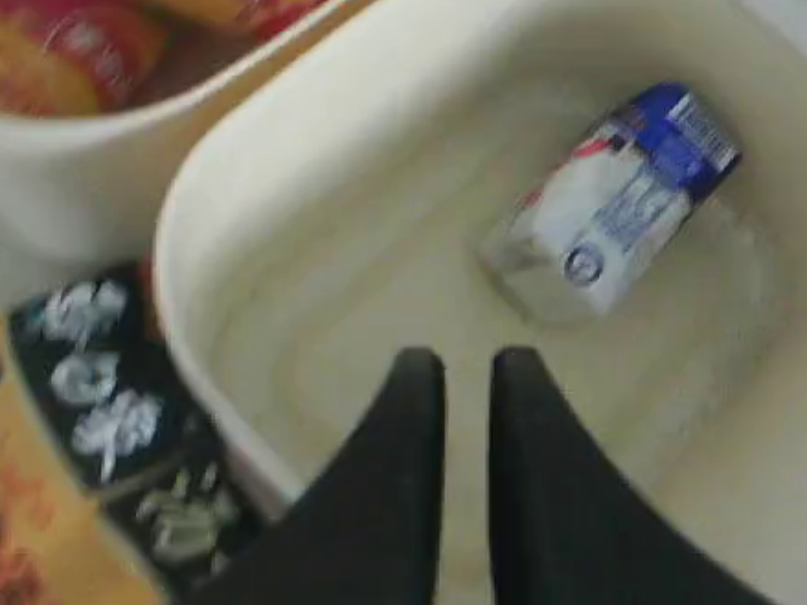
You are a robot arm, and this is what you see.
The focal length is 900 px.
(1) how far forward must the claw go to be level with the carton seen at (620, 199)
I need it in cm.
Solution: 20.1 cm.
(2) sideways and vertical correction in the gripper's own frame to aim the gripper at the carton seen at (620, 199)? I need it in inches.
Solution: Right 2.1 in and down 2.1 in.
